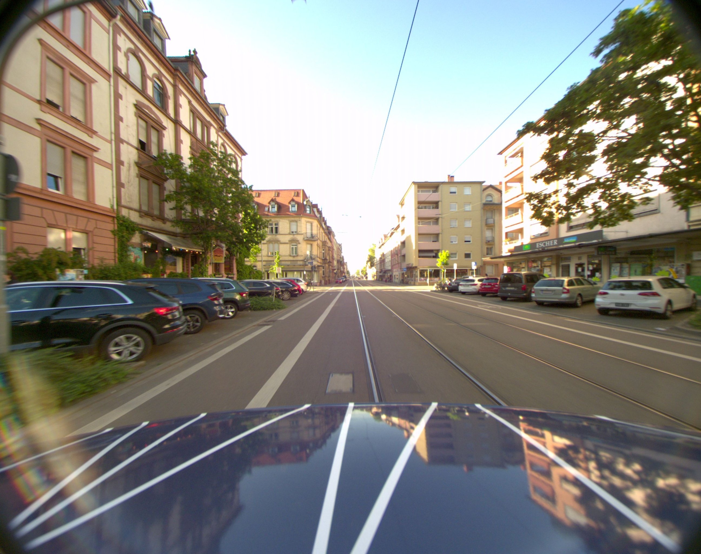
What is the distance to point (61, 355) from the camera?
13.5ft

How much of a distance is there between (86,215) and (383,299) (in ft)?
55.0

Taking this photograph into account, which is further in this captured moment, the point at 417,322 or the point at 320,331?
the point at 417,322

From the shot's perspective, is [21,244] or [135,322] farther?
[21,244]

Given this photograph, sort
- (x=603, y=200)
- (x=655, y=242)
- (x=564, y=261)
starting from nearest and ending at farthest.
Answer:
(x=603, y=200), (x=655, y=242), (x=564, y=261)

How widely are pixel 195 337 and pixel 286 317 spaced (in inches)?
171

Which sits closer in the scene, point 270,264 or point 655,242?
point 655,242

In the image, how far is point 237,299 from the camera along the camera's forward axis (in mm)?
9771

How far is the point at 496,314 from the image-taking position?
1089cm

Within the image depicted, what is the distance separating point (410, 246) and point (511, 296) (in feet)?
103

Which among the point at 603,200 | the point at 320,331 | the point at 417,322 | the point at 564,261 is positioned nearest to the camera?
the point at 320,331

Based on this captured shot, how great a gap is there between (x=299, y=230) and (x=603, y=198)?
38166 millimetres

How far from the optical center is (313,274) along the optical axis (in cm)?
4825

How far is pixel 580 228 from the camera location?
62.6ft

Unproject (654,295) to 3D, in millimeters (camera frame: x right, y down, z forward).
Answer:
(10210, 531, 8318)

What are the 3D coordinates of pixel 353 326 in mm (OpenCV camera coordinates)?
(69, 1565, 8324)

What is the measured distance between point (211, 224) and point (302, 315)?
12035mm

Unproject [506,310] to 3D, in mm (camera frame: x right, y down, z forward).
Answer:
(7767, 1553, 12339)

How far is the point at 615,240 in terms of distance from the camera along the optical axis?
16351mm

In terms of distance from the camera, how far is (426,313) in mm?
10856

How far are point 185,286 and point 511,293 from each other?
1639cm

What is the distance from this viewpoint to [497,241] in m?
42.8

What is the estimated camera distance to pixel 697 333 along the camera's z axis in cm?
671
